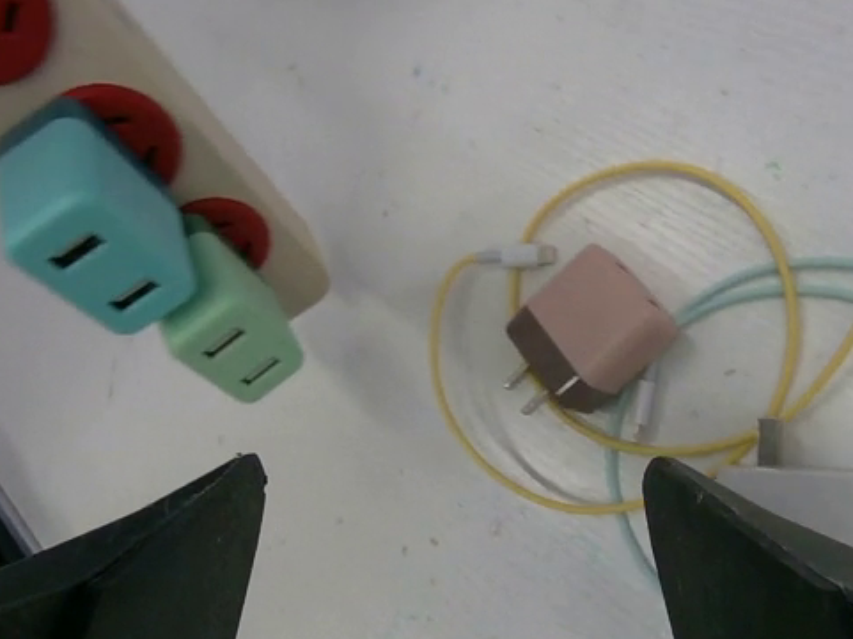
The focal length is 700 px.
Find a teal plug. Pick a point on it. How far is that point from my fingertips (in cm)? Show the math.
Where the fingertips would meet: at (452, 475), depth: about 14.9 cm
Teal plug: at (93, 224), depth: about 15.1 cm
Ahead = object depth - fingertip depth = 15.1 - 14.9 = 0.2 cm
Right of the fingertips: about -7.9 cm
Down from the fingertips: about -5.4 cm
Straight-line distance = sqrt(ahead^2 + right^2 + down^2) = sqrt(0.2^2 + (-7.9)^2 + (-5.4)^2) = 9.6 cm
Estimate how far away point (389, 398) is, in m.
0.303
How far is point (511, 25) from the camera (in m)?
0.282
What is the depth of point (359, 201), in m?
0.317
